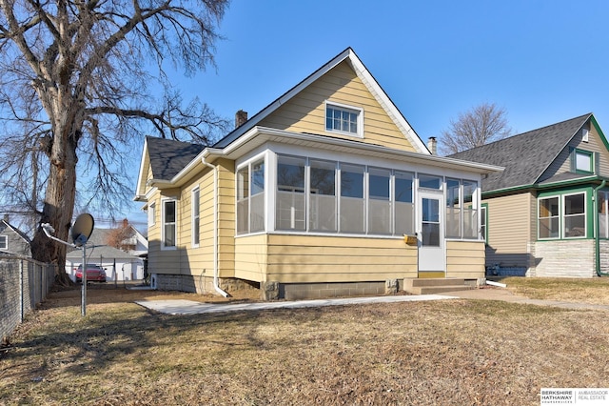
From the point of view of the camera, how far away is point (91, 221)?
8.20 m

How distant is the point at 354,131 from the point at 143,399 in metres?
10.7

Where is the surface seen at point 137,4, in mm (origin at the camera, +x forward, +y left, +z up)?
(17141, 6492, 7713)

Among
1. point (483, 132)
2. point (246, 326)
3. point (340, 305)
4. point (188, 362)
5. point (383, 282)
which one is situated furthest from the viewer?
point (483, 132)

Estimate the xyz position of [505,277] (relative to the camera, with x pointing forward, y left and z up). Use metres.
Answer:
(15.37, -7.01, -2.60)

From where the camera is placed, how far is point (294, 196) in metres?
9.55

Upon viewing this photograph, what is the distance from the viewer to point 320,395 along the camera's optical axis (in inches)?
147

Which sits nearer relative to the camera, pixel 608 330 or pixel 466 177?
pixel 608 330

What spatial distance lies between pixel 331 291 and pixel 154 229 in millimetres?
8369

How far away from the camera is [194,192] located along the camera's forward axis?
13.0 m

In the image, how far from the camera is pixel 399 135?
13750 millimetres

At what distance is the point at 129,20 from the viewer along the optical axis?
17.3 meters

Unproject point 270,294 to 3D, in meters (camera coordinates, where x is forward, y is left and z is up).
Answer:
(9.03, 0.69, -1.88)

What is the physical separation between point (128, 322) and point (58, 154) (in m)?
12.7

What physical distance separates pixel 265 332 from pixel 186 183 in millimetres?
8884

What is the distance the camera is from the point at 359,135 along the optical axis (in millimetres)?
13016

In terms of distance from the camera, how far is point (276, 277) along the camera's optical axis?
9102mm

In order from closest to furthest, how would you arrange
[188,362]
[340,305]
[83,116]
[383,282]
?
[188,362]
[340,305]
[383,282]
[83,116]

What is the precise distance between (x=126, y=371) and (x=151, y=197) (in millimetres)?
12972

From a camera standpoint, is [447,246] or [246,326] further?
[447,246]

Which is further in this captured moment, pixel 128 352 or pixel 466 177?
pixel 466 177

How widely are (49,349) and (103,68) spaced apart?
1080 cm

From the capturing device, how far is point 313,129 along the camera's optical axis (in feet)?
40.6
